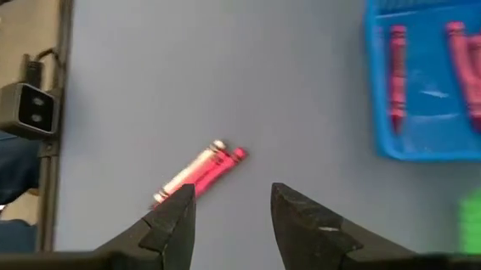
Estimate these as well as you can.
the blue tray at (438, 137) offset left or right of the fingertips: 0.159 m to the right
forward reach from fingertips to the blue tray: 0.096 m
